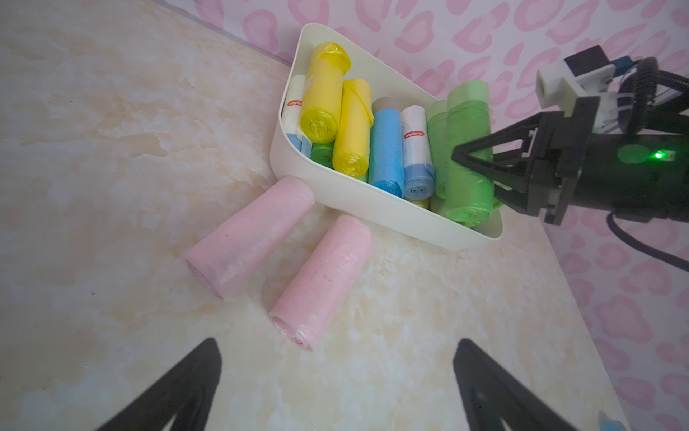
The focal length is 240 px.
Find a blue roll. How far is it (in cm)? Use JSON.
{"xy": [386, 172], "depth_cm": 28.3}
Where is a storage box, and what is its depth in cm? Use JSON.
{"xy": [341, 192], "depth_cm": 27.6}
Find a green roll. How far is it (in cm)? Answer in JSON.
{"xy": [467, 187], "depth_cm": 23.8}
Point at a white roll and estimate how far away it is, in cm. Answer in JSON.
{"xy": [420, 172], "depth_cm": 31.2}
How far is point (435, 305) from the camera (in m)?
0.340
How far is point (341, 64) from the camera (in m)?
0.321
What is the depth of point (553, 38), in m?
0.418
